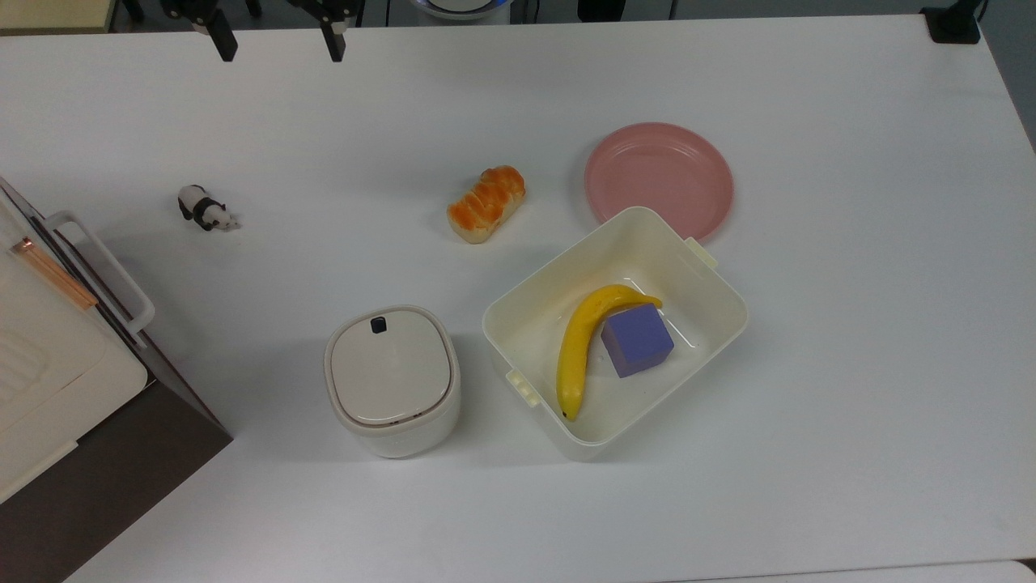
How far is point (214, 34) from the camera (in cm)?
56.8
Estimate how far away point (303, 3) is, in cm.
53.2
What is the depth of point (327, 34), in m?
0.56
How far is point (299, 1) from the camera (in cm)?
52.9
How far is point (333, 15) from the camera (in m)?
0.55
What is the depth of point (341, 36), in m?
0.57
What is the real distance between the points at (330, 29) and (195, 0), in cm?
10.5
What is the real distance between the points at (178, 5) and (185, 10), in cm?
1.1
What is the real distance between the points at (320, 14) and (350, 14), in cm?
2.3
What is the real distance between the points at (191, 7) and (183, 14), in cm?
1.2
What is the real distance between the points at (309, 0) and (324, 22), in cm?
2.1
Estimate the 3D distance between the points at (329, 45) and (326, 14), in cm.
3.1
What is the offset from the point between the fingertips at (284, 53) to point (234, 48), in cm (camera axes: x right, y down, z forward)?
-4.2, -0.5, 0.2
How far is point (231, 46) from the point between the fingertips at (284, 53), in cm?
4.3
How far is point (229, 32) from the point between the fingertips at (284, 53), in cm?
4.5
